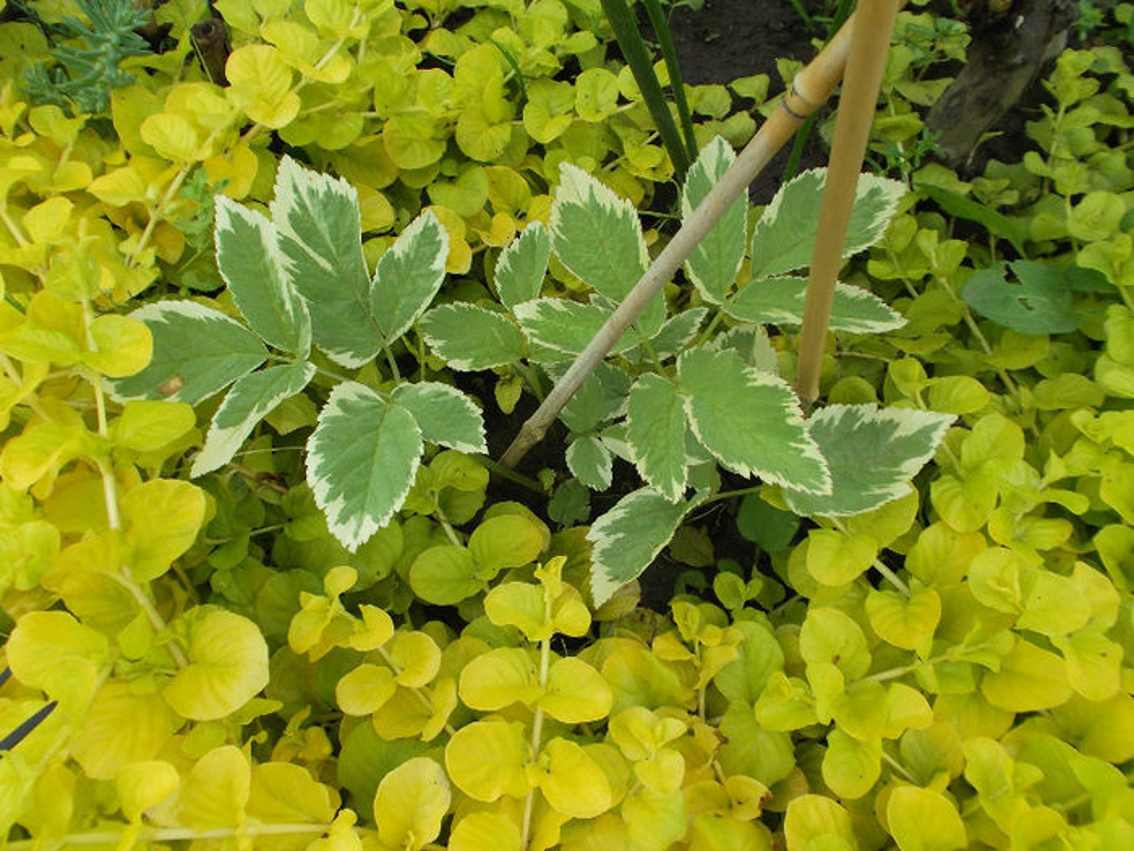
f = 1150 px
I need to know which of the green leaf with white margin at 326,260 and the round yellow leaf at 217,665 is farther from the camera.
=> the green leaf with white margin
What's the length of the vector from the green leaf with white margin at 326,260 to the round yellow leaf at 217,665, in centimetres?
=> roughly 10.2 cm
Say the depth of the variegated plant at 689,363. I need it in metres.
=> roughly 0.269 m
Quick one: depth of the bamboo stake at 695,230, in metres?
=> roughly 0.249 m
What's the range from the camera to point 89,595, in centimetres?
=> roughly 25.6 cm
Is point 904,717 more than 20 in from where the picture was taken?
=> no
